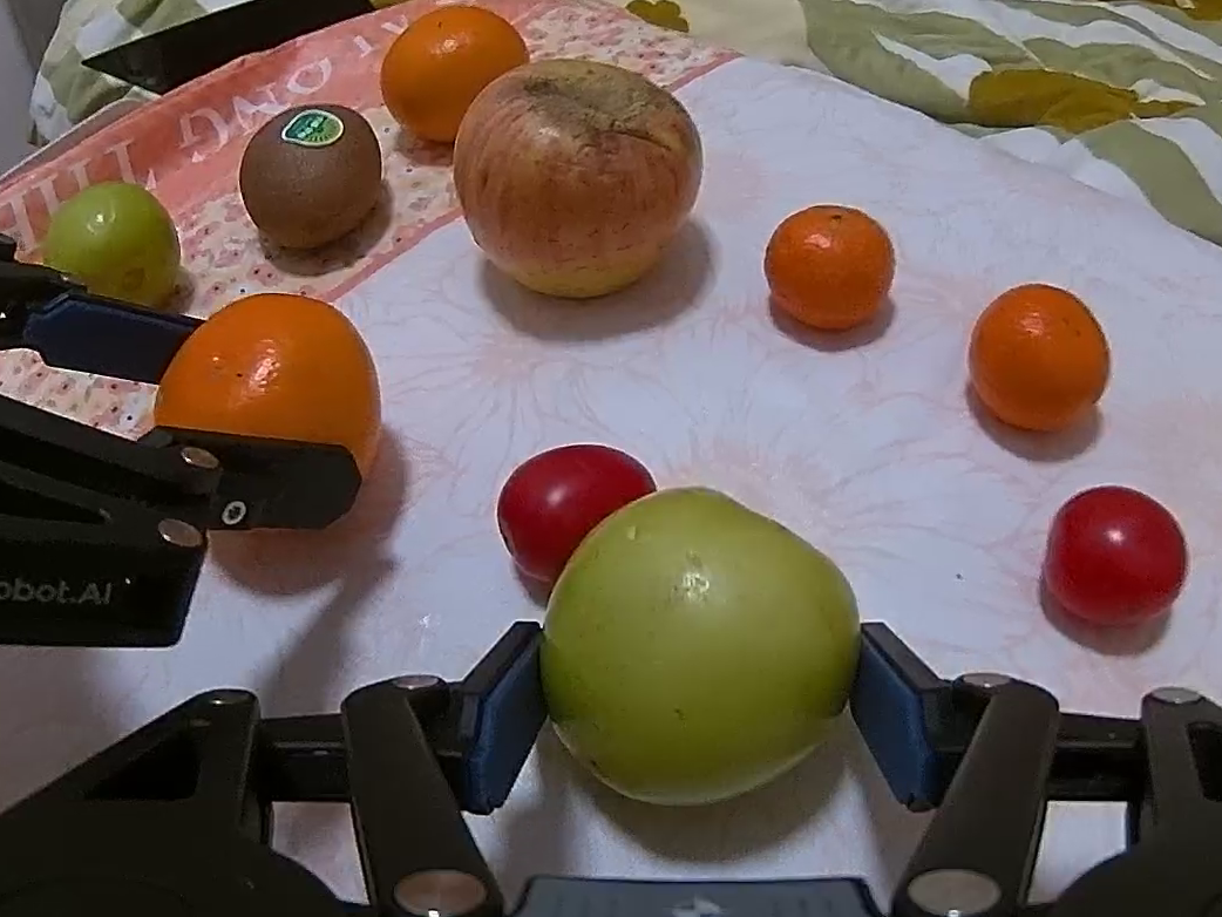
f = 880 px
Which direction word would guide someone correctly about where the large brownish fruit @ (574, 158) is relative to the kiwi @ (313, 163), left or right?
right
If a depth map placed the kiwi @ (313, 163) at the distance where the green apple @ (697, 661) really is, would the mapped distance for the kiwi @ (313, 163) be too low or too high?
too low
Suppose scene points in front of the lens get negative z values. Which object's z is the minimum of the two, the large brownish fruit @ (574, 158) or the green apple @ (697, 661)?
the large brownish fruit
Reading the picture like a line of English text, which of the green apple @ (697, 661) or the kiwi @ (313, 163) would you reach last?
the green apple
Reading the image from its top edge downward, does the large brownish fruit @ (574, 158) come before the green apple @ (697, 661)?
yes
